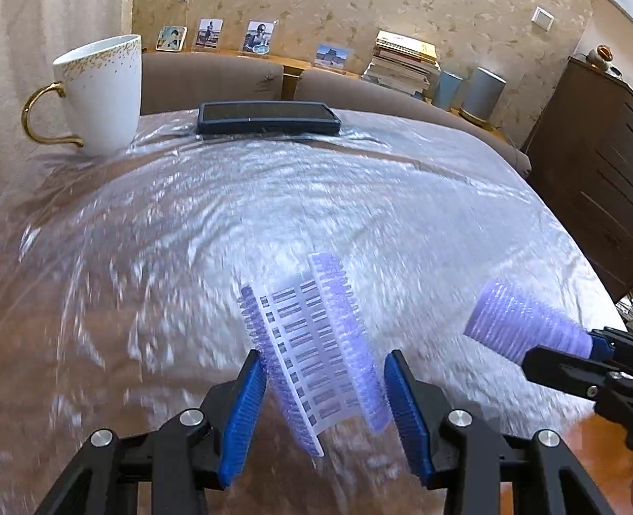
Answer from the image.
Tell me the depth offset from the point at 173,384 to the dark blue phone located at 269,118. (in inches)
Answer: Roughly 6.9 in.
Tell me: the point at 96,226 or the split purple plastic hair roller located at 314,350, which is nearer the camera?
Answer: The split purple plastic hair roller located at 314,350.
Please compare the point at 486,332 and the white gold-handled mug located at 101,94 and say which is nearer to the camera.
Answer: The point at 486,332.
